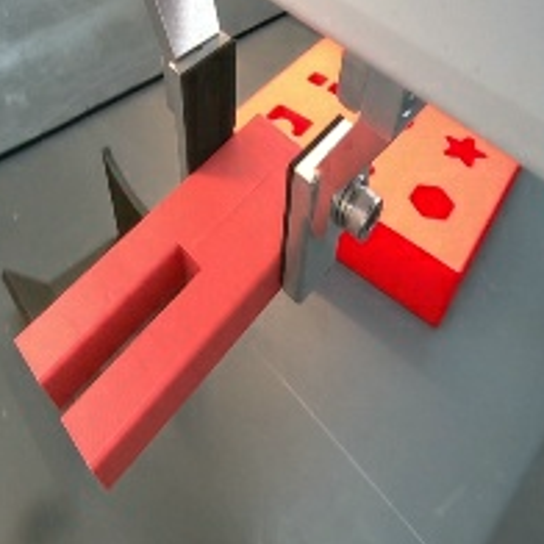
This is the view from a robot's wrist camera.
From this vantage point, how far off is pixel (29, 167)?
44.3 cm
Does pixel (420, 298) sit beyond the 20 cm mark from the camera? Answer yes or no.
yes
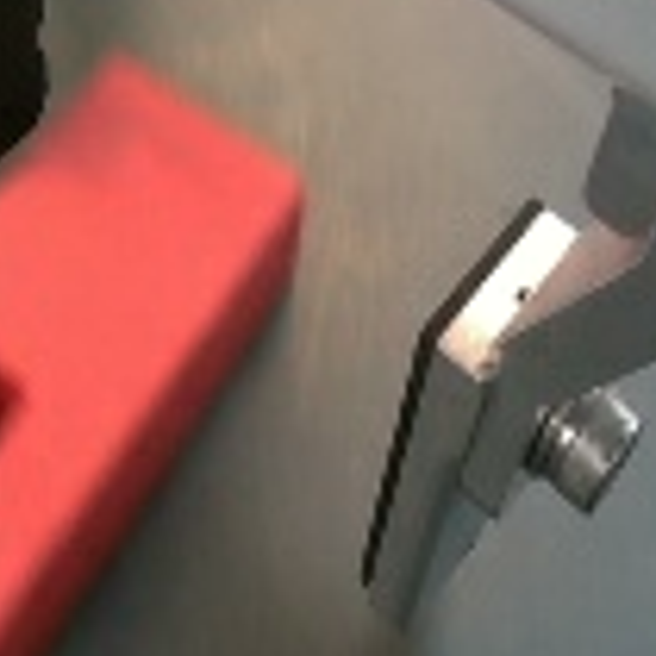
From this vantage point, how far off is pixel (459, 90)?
20.1 cm
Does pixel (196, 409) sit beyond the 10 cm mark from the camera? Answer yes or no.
yes
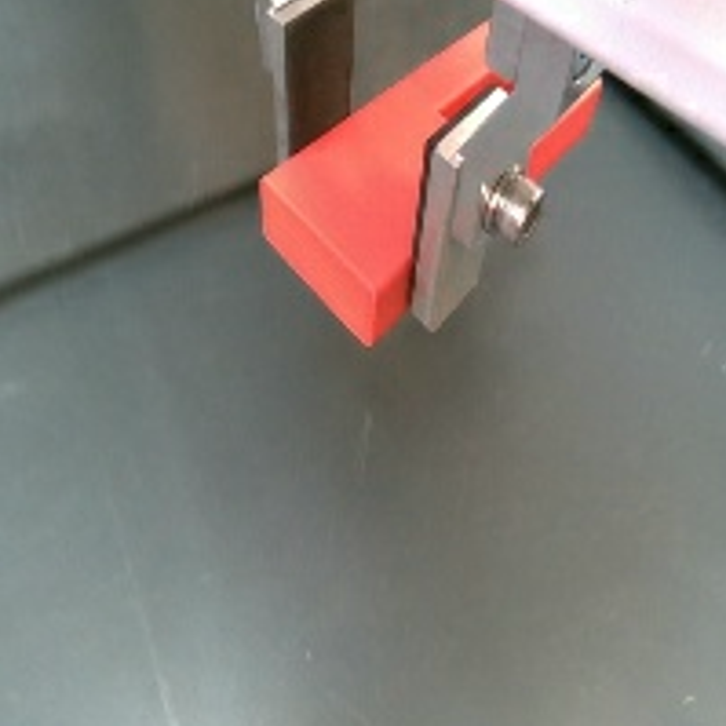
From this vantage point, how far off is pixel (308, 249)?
13.8 cm
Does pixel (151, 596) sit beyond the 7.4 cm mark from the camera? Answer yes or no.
yes
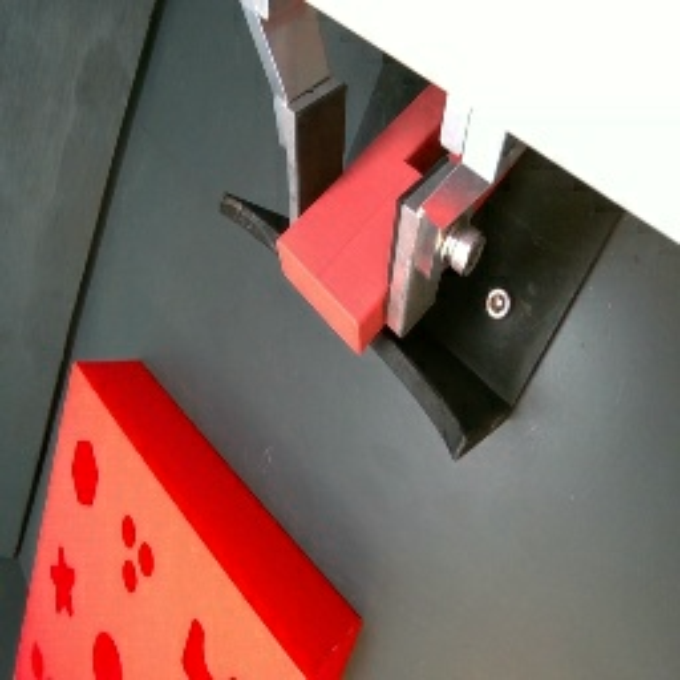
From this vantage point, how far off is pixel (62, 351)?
38.7 cm
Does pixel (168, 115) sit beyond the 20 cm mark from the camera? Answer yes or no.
yes
